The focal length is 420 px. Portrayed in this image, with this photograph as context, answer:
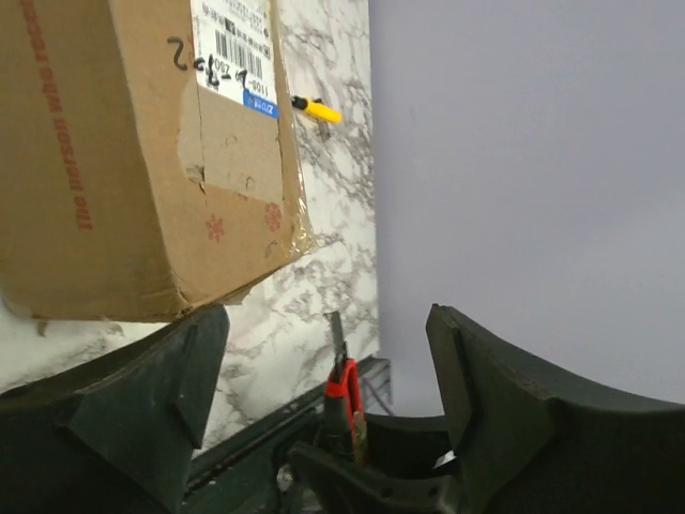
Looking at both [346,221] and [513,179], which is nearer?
[346,221]

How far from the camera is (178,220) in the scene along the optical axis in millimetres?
187

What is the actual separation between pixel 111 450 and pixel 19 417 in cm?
2.6

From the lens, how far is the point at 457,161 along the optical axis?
2.557 ft

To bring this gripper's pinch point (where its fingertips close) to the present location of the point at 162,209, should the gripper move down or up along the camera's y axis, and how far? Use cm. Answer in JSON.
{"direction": "up", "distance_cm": 4.1}

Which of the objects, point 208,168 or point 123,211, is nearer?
point 123,211

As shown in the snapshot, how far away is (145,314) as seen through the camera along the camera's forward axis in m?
0.193

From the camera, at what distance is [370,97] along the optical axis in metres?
0.810

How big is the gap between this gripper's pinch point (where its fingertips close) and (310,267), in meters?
0.422

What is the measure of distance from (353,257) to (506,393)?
0.628 metres

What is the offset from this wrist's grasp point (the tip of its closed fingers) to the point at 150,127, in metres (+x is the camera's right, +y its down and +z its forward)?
(-0.076, -0.075, 0.026)

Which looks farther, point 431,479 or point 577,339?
point 577,339

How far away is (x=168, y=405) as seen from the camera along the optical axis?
0.100 m

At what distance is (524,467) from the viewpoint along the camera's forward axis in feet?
0.239

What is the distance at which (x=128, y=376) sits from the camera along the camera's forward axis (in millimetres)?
83

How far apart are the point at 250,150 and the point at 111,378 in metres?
0.182

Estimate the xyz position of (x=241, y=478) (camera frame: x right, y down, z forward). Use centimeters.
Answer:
(-10.6, 21.9, 42.3)

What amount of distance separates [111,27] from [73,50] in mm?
21

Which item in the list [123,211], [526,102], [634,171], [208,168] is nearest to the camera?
[123,211]

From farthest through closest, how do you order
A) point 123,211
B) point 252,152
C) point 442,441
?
1. point 442,441
2. point 252,152
3. point 123,211

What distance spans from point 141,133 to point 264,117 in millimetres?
97

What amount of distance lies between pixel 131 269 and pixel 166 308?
0.024 meters

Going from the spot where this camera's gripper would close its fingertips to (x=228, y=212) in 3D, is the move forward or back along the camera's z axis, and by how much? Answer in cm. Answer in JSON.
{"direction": "forward", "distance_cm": 7.1}

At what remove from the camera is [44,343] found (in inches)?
9.99

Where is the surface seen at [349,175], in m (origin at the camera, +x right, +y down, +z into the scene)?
(0.005, -0.145, 0.702)

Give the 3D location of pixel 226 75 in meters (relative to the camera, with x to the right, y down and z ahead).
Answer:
(-0.064, -0.099, 0.222)

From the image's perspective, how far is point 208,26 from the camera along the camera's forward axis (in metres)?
0.210
